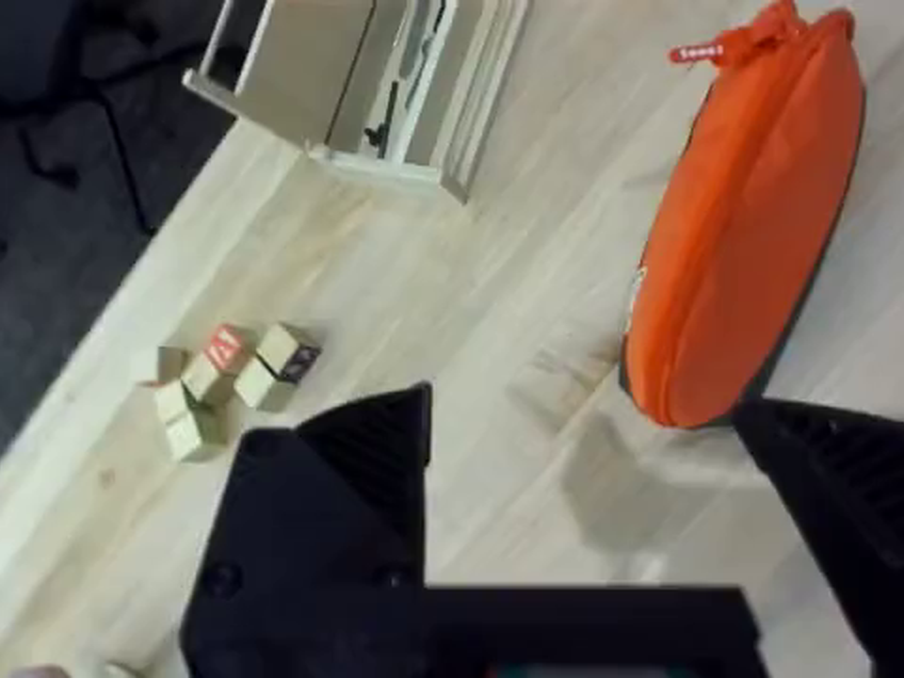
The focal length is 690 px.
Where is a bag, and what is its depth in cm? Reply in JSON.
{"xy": [748, 208], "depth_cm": 32.4}
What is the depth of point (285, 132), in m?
0.483
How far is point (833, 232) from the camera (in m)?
0.377
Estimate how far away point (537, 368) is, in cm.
45.2
